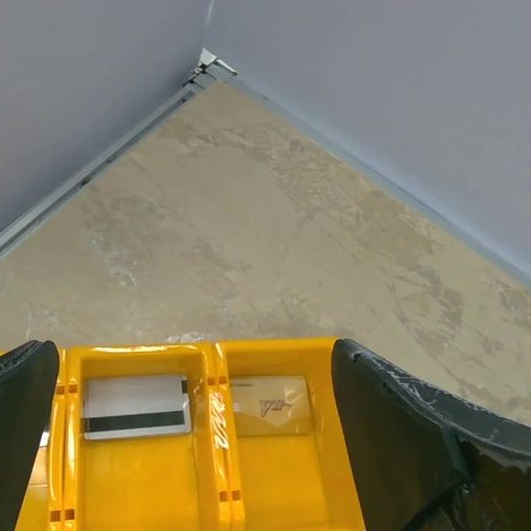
Moving the yellow-orange bin located at (201, 480) toward the tan credit card located at (270, 397): up or down, as seen in the picture?
Answer:
up
Relative to the tan credit card located at (270, 397), is the gripper on the right or the left in this photo?
Answer:
left
